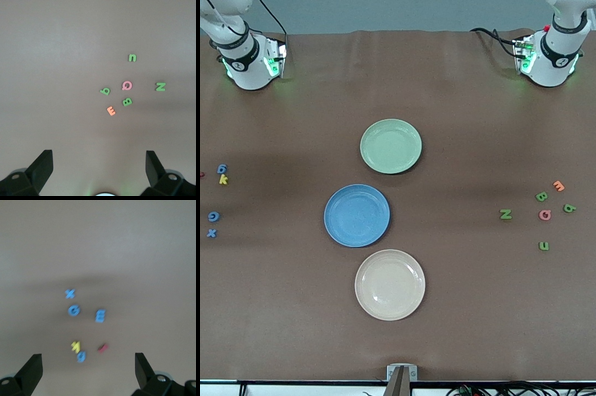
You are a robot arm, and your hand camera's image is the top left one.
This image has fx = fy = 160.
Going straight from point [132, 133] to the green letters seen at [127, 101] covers 13 centimeters.
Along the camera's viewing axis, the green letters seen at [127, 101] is 58 centimeters out.
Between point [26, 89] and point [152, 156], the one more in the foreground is point [152, 156].
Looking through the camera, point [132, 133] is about 61 centimeters away.
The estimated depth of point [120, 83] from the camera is 57 centimeters.
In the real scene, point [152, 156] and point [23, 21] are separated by 60 centimeters, point to point.
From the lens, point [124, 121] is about 60 centimeters away.
